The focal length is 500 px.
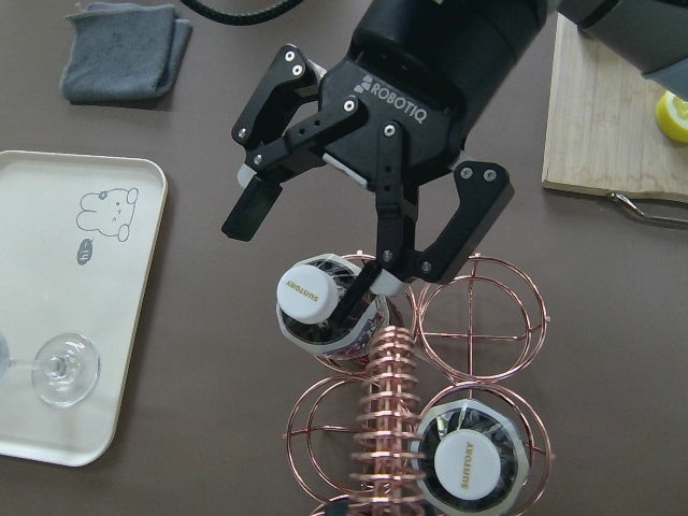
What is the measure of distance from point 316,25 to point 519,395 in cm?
44.2

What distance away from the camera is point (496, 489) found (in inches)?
11.77

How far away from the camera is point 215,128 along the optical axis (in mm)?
541

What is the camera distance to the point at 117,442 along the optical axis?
1.532 feet

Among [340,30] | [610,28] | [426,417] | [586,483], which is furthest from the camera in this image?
[340,30]

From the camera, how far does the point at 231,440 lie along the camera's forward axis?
0.456m

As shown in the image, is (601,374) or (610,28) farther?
(601,374)

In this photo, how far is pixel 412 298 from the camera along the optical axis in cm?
46.0

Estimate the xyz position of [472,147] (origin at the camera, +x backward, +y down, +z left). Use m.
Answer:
(-0.503, -0.114, -0.129)

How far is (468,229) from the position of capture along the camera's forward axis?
0.209 m

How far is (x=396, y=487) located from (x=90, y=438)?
1.026 feet

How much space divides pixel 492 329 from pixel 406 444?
169mm

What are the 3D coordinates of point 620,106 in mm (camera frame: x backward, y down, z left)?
(-483, -149, -267)

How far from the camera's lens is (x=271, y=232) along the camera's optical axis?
50.3 centimetres

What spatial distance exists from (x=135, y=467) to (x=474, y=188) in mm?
415

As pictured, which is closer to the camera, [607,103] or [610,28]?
[610,28]

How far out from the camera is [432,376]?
451mm

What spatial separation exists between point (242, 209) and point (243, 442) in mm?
275

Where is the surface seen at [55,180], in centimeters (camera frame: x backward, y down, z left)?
(-54.3, -8.8, 31.5)

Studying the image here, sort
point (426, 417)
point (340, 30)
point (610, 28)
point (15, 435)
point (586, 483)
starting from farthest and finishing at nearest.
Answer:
point (340, 30) → point (15, 435) → point (586, 483) → point (426, 417) → point (610, 28)

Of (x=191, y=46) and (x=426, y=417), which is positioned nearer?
(x=426, y=417)

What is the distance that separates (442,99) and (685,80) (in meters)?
0.136

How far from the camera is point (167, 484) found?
1.486 feet
